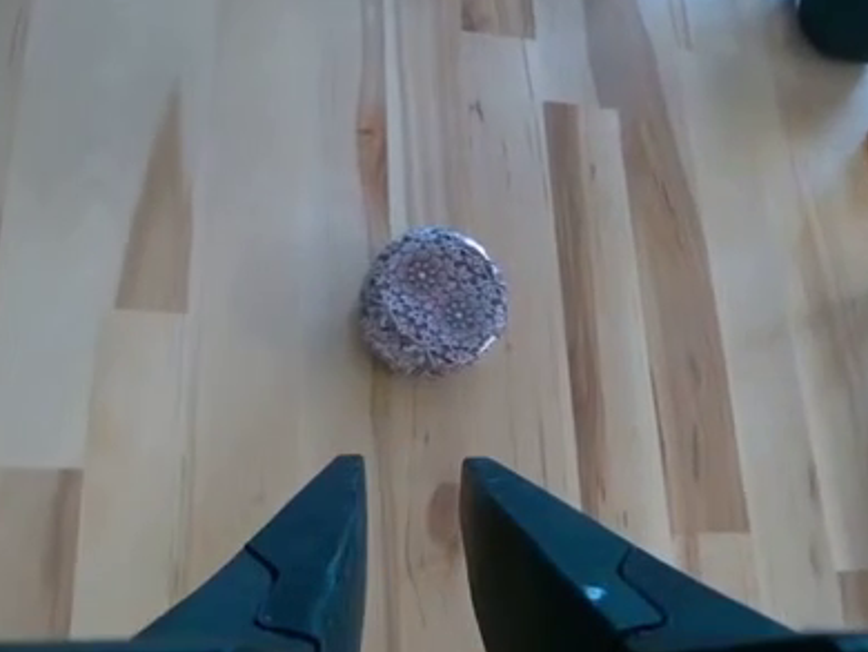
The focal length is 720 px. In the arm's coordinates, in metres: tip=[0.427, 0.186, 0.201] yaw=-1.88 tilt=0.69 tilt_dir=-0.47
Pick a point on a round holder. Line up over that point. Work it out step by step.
Round holder: at (435, 288)
Spot straight below the gripper: (317, 557)
Gap right in the picture ≈ 0.045 m
Gap up in the picture ≈ 0.110 m
Picture right, in the arm's axes = (cos(yaw), sin(yaw)) = (cos(-1.88), sin(-1.88)) = (-0.304, -0.953)
Picture up, in the arm's axes = (-sin(yaw), cos(yaw)) = (0.953, -0.304)
Move = gap right × picture right + gap up × picture up = 0.045 × (-0.304, -0.953) + 0.110 × (0.953, -0.304) = (0.091, -0.076) m
Target = tip + move = (0.427, 0.186) + (0.091, -0.076) = (0.518, 0.110) m
Length of the move = √(0.091² + (-0.076)²) = 0.119 m
Already lined up (within 0.02 m)? 0.119 ≥ 0.02, so no
